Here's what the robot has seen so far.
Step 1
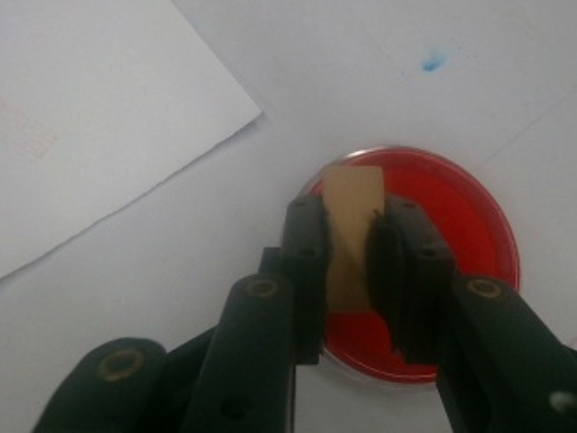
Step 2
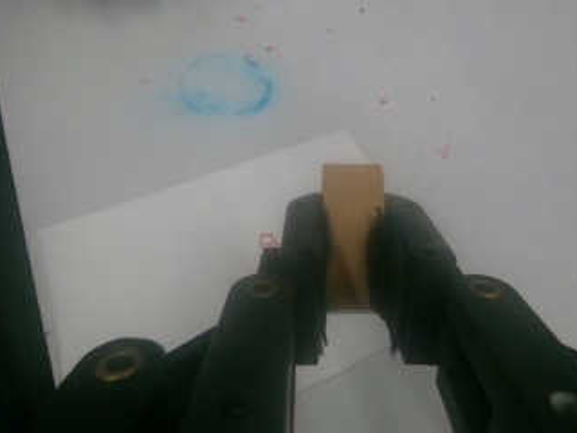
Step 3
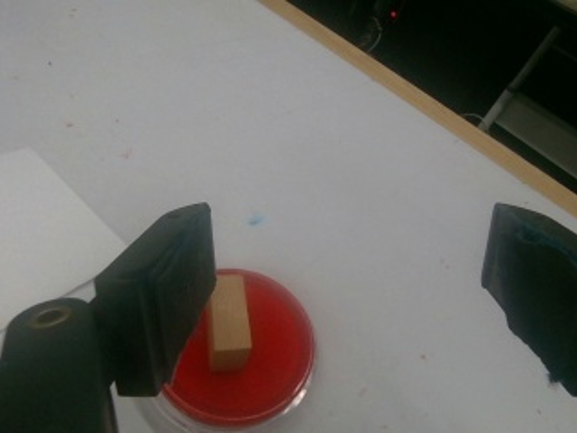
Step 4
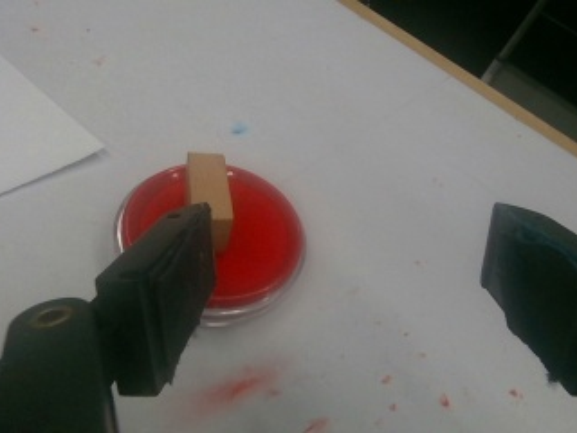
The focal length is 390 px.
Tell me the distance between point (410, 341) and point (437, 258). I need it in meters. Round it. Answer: 0.06 metres
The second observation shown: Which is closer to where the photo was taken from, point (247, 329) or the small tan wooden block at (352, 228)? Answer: point (247, 329)
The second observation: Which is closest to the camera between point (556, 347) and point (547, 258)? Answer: point (556, 347)
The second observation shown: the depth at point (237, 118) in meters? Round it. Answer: 0.20 metres
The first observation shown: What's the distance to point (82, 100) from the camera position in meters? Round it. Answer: 0.15 metres
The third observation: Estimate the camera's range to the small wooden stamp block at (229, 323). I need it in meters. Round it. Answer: 0.16 metres
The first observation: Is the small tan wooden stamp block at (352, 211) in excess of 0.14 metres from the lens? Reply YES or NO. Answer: NO
